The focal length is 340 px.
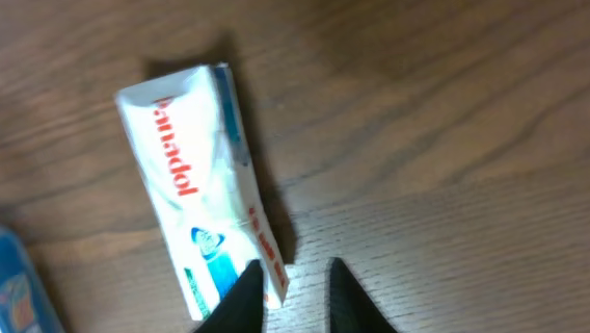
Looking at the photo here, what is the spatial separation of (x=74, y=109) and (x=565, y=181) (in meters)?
0.258

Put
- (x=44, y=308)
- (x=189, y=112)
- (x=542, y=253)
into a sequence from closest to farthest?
(x=189, y=112)
(x=542, y=253)
(x=44, y=308)

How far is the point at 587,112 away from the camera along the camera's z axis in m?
0.152

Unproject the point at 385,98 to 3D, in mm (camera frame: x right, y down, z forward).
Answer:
(44, -33, 163)

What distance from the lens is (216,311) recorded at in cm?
6.5

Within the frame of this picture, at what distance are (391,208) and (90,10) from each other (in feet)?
0.609

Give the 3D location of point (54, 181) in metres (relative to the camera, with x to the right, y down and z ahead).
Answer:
(-0.143, 0.009, 0.200)

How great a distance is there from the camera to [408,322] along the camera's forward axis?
0.631ft

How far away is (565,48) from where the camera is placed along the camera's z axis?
0.482 ft

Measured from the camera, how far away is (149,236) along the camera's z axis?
201mm

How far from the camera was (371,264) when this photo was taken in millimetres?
186

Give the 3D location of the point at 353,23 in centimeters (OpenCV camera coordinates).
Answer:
(2.7, -6.7, 15.6)

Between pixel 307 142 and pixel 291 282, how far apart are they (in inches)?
3.27

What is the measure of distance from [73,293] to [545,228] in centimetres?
28.1

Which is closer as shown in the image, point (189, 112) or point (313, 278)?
point (189, 112)

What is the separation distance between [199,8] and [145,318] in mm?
190

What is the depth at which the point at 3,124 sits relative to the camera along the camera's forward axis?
0.194m

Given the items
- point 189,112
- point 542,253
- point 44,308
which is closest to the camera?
point 189,112

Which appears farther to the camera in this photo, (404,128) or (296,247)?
(296,247)

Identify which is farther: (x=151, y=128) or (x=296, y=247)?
(x=296, y=247)

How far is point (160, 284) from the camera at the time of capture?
20.9 cm

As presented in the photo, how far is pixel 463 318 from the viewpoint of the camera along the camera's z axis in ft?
0.614

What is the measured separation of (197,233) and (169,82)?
7.0 cm
